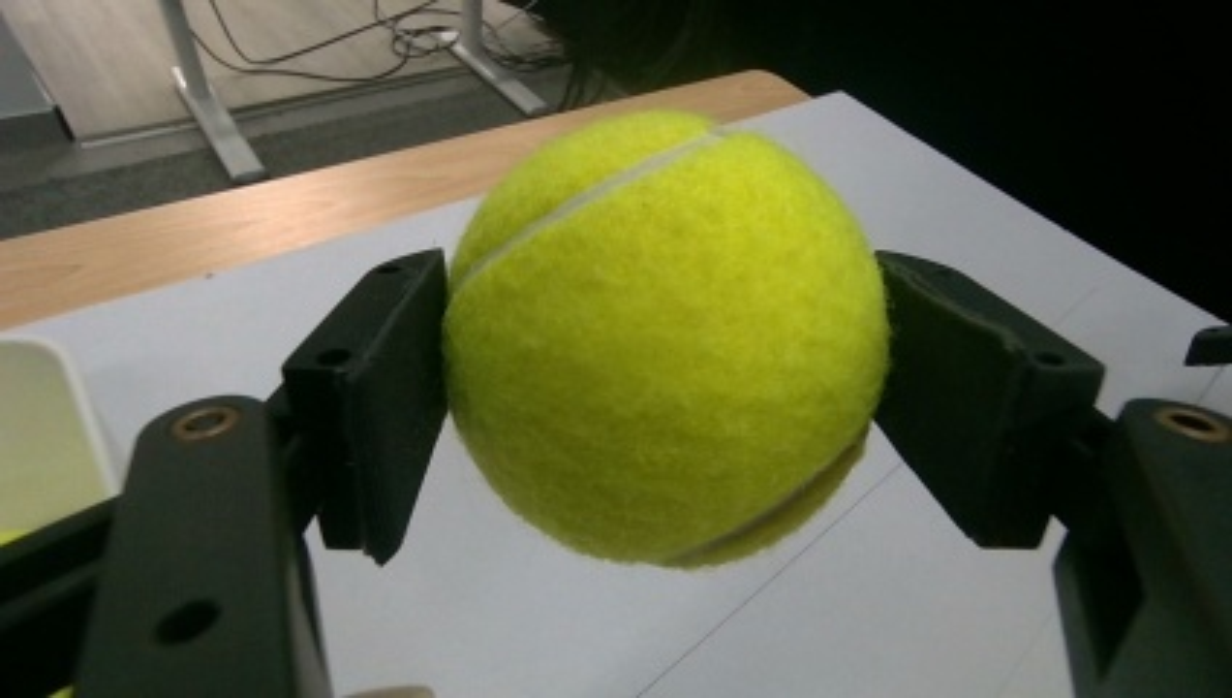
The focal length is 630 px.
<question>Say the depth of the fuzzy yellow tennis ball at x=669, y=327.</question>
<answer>7.8 centimetres</answer>
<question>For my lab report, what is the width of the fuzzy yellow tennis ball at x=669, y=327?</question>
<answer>6.6 centimetres</answer>
